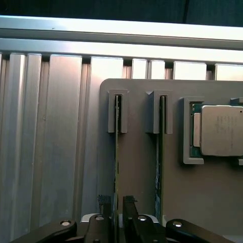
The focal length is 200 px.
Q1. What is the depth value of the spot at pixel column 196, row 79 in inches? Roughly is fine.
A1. approximately 8 inches

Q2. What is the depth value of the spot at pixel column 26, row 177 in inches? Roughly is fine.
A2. approximately 7 inches

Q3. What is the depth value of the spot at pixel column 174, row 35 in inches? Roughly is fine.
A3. approximately 8 inches

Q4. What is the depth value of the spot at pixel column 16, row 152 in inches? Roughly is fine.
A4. approximately 7 inches

